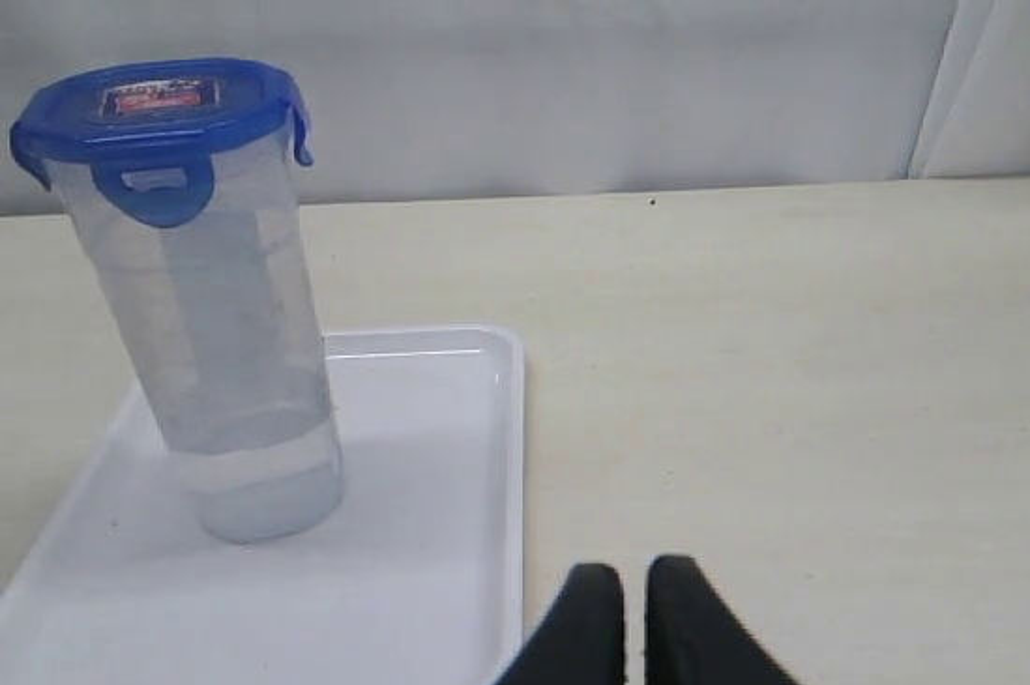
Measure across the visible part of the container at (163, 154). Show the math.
Actual size ~ 18.2 cm
Opposite edges: (126, 65), (342, 489)
Size in pixels = sqrt((342 - 126)**2 + (489 - 65)**2) = 476 px
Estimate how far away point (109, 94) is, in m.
0.306
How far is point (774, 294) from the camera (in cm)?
56.3
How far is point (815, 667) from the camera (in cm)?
33.4
